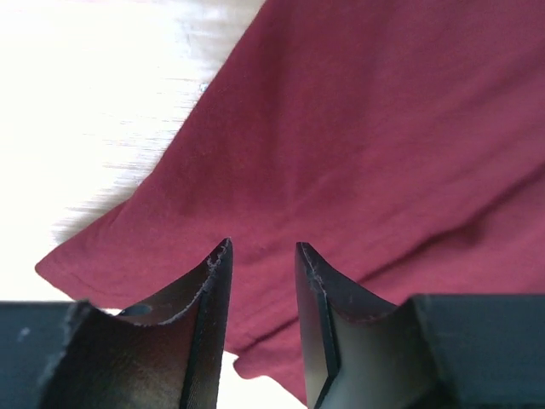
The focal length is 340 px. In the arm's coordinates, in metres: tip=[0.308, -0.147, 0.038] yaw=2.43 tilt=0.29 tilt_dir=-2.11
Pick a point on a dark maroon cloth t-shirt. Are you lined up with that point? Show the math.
Dark maroon cloth t-shirt: at (366, 129)
Where the gripper would land: (268, 216)
Error right in the picture ≈ 0.041 m
Error up in the picture ≈ 0.047 m
Picture right, in the arm's axes = (cos(yaw), sin(yaw)) = (cos(2.43), sin(2.43)) = (-0.757, 0.653)
Picture up, in the arm's axes = (-sin(yaw), cos(yaw)) = (-0.653, -0.757)
Move = error right × picture right + error up × picture up = 0.041 × (-0.757, 0.653) + 0.047 × (-0.653, -0.757) = (-0.062, -0.009) m
New position = tip + move = (0.308, -0.147) + (-0.062, -0.009) = (0.246, -0.156) m
Length of the move = √((-0.062)² + (-0.009)²) = 0.063 m
Lined up (within 0.02 m)? 0.063 ≥ 0.02, so no
